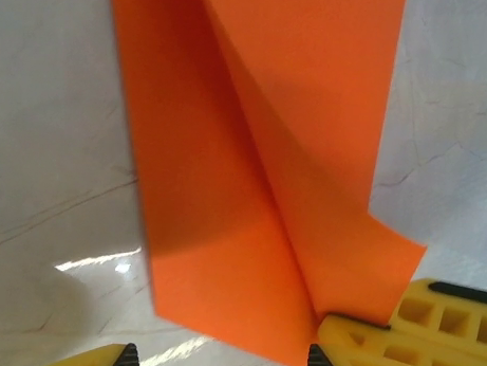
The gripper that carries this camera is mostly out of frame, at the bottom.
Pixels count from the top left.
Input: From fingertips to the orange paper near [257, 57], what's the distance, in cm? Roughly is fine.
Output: 7
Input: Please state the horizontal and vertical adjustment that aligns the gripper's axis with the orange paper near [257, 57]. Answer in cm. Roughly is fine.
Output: right: 1, then up: 6
